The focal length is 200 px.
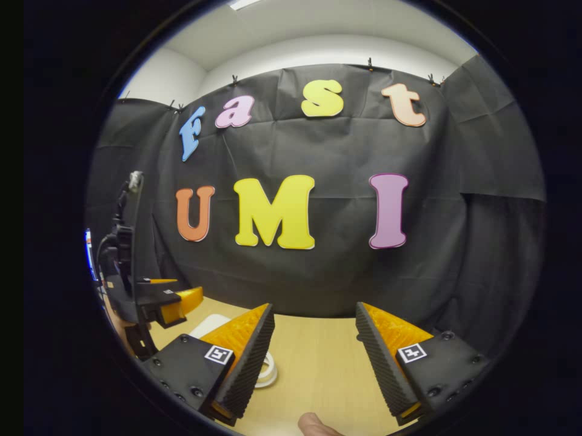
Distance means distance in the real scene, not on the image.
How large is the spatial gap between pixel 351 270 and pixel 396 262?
0.195 m

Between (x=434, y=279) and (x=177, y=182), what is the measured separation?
1460mm

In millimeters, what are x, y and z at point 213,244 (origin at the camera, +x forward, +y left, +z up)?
(853, 373, -142)

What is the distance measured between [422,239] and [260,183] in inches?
28.45

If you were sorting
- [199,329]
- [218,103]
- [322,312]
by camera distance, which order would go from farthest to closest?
[218,103] → [322,312] → [199,329]

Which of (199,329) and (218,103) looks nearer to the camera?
(199,329)

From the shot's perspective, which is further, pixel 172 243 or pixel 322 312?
pixel 172 243

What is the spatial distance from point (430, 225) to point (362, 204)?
1.104 feet

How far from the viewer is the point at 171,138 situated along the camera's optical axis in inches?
39.22

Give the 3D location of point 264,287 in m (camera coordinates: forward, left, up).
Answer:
(0.779, 0.123, -0.344)

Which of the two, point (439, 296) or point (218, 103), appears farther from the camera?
point (218, 103)

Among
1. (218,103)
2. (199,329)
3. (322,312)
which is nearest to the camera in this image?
(199,329)

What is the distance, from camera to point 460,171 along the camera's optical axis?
63.8 cm

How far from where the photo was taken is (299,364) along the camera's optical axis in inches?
17.73

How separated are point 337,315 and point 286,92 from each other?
121.0 cm

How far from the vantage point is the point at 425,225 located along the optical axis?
651 millimetres

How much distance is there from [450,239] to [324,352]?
758 millimetres

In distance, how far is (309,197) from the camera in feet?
2.324

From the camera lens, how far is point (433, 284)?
0.643 metres

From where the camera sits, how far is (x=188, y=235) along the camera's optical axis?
91.0 centimetres

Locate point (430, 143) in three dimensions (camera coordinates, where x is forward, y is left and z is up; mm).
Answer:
(610, -593, 384)

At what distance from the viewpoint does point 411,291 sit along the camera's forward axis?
0.663m

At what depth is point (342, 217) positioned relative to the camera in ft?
2.238
